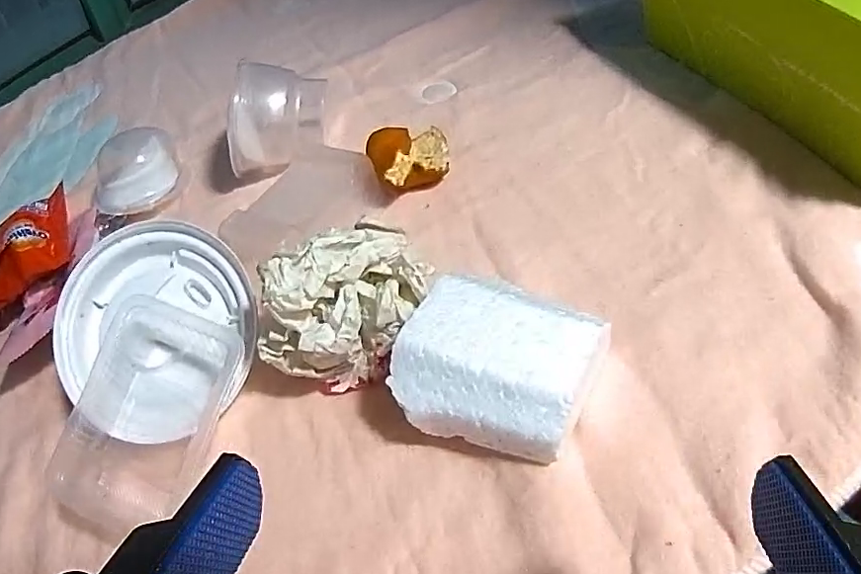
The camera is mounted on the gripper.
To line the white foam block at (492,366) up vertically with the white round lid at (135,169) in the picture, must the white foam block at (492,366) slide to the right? No
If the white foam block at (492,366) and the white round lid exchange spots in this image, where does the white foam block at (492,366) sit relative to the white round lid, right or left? Left
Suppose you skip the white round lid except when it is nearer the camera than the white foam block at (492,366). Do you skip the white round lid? Yes
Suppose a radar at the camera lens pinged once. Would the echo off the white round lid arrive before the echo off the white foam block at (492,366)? No
